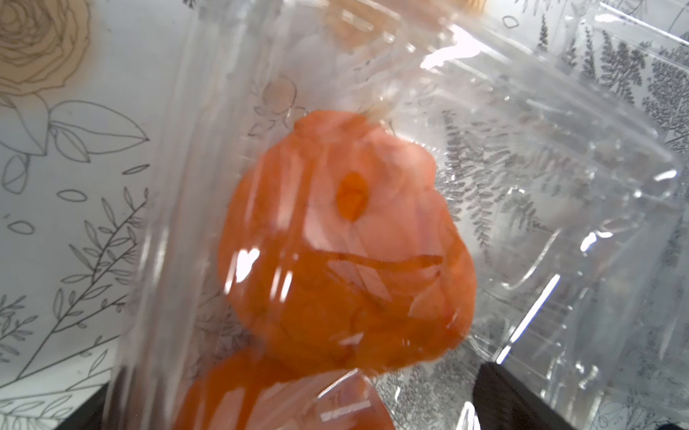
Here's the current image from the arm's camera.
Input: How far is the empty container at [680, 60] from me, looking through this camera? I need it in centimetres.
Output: 21.0
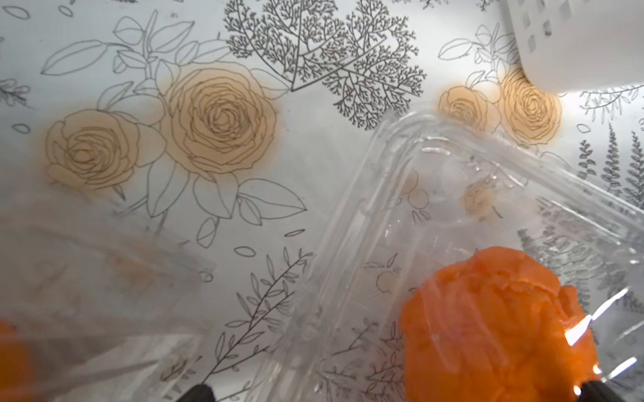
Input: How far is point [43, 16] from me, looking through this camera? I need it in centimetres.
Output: 14.3
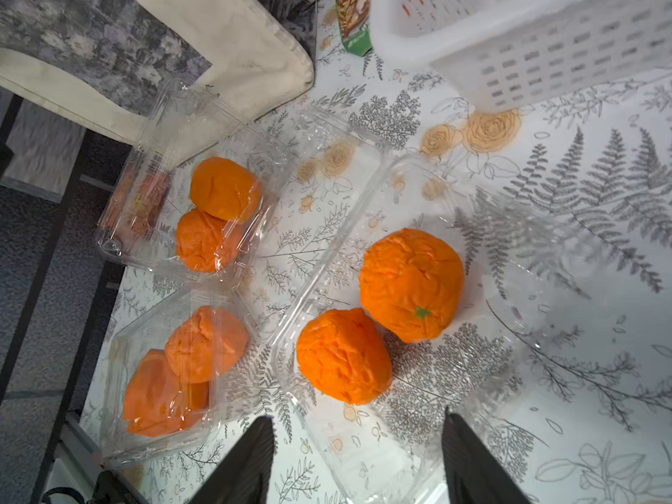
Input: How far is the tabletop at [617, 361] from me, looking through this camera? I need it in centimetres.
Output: 14.6
